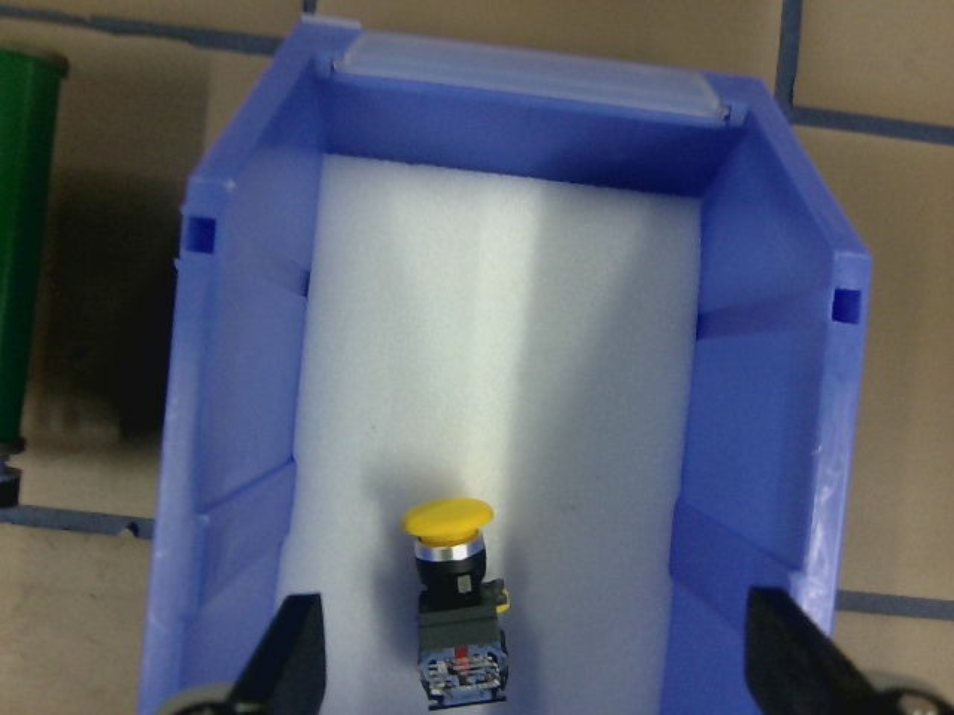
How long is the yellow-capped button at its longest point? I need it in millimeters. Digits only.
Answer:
36
